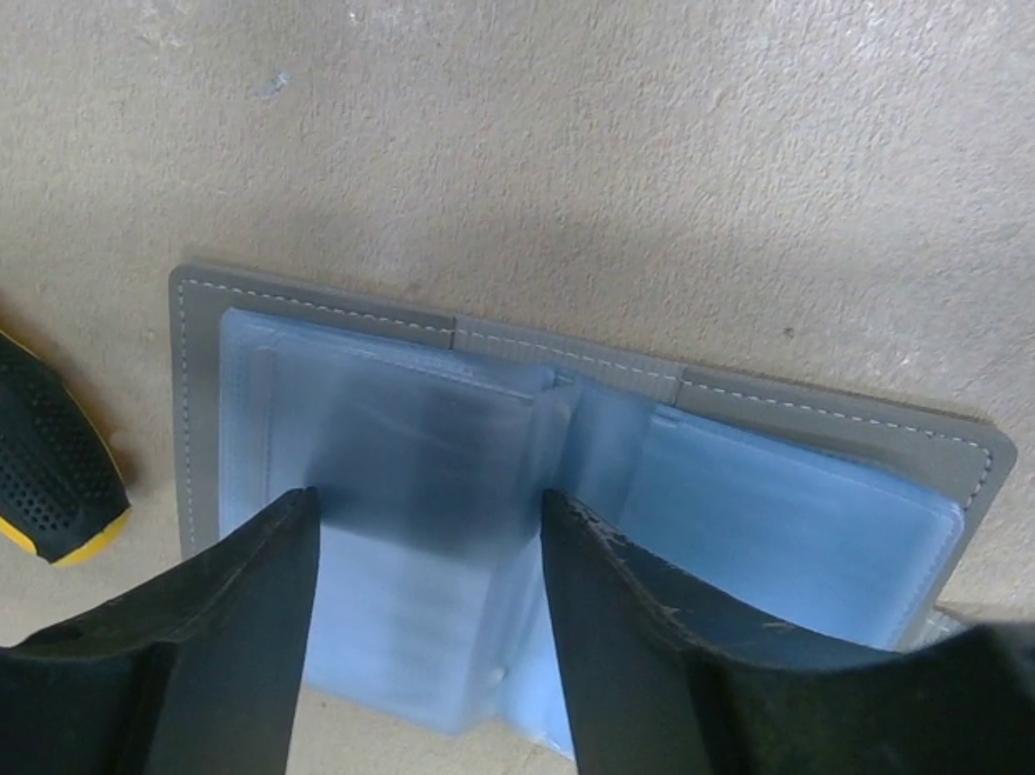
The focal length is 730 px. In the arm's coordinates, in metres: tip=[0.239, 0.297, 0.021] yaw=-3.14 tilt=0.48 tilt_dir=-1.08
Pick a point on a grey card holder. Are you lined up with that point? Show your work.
Grey card holder: at (949, 452)
Spot straight below the gripper: (431, 514)
Offset right in the picture ~ 0.095 m
Offset up in the picture ~ 0.020 m
Picture right, in the arm's axes = (cos(yaw), sin(yaw)) = (cos(-3.14), sin(-3.14)) = (-1.000, -0.002)
Picture up, in the arm's axes = (-sin(yaw), cos(yaw)) = (0.002, -1.000)
Move = offset right * picture right + offset up * picture up = 0.095 * (-1.000, -0.002) + 0.020 * (0.002, -1.000) = (-0.095, -0.020) m
Target = tip + move = (0.239, 0.297) + (-0.095, -0.020) = (0.144, 0.277) m
Length of the move = sqrt((-0.095)**2 + (-0.020)**2) = 0.097 m
Lined up (within 0.02 m)? 0.097 >= 0.02, so no
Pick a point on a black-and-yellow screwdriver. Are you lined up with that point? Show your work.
Black-and-yellow screwdriver: at (2, 427)
Spot straight below the gripper: (431, 514)
Offset right in the picture ~ -0.086 m
Offset up in the picture ~ 0.017 m
Picture right, in the arm's axes = (cos(yaw), sin(yaw)) = (cos(-3.14), sin(-3.14)) = (-1.000, -0.002)
Picture up, in the arm's axes = (-sin(yaw), cos(yaw)) = (0.002, -1.000)
Move = offset right * picture right + offset up * picture up = -0.086 * (-1.000, -0.002) + 0.017 * (0.002, -1.000) = (0.086, -0.017) m
Target = tip + move = (0.239, 0.297) + (0.086, -0.017) = (0.325, 0.280) m
Length of the move = sqrt(0.086**2 + (-0.017)**2) = 0.088 m
Lined up (within 0.02 m)? 0.088 >= 0.02, so no
